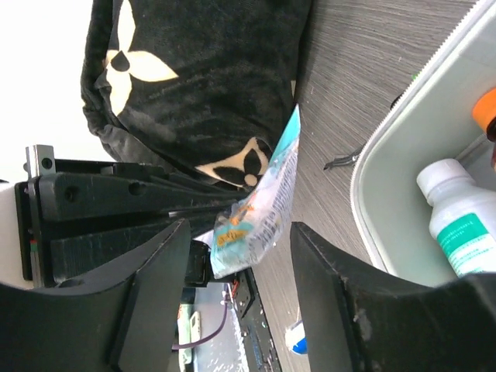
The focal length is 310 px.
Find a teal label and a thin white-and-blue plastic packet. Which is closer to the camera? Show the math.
Teal label: at (466, 240), depth ≈ 16.7 cm
Thin white-and-blue plastic packet: at (249, 230), depth ≈ 13.7 cm
Comparison: 13.7 < 16.7
Closer to the camera: thin white-and-blue plastic packet
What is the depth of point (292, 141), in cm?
15.9
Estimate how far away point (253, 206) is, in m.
0.142
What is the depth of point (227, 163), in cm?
47.9
